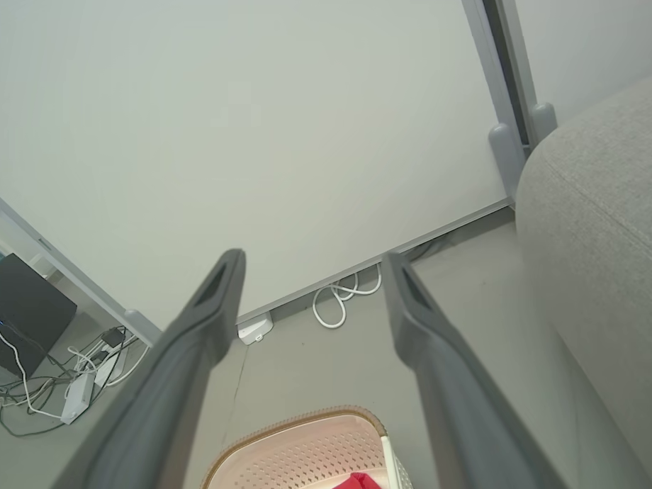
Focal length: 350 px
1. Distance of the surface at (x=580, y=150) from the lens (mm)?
334
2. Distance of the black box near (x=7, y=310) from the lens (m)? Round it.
1.57
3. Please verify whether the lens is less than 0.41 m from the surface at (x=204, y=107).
no
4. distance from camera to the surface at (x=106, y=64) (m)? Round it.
0.57
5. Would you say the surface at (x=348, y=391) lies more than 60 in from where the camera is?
no
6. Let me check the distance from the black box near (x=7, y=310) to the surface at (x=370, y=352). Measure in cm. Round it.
183
